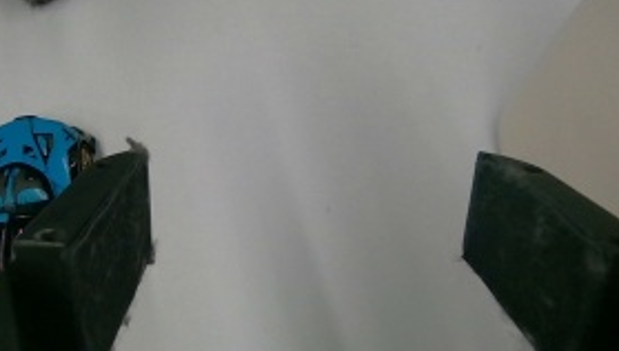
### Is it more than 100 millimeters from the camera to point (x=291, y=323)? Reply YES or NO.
YES.

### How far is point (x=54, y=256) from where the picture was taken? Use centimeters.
~6.3 centimeters.

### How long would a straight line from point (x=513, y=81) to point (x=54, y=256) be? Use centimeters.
~26.9 centimeters.

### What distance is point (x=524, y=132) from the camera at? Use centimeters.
~23.7 centimeters.

